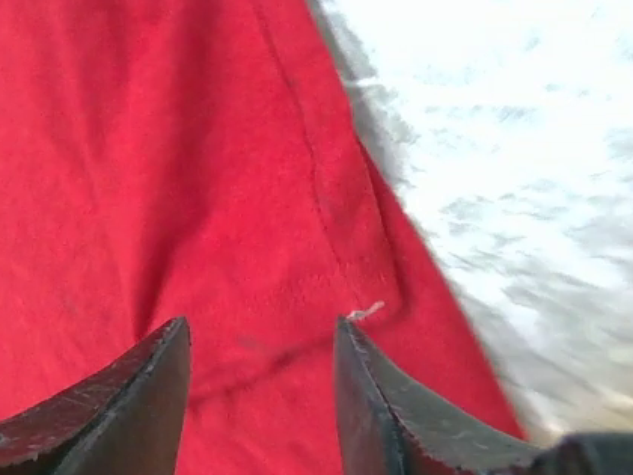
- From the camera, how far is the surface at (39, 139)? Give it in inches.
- 10.1 in
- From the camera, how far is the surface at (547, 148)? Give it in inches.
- 7.9 in
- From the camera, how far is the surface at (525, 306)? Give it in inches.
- 8.4 in
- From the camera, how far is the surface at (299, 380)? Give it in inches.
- 9.7 in
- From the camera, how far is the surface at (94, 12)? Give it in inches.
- 8.6 in
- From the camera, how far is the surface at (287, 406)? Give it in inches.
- 9.9 in
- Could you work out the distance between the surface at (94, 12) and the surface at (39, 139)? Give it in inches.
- 2.7 in
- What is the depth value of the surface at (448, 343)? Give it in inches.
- 8.7 in
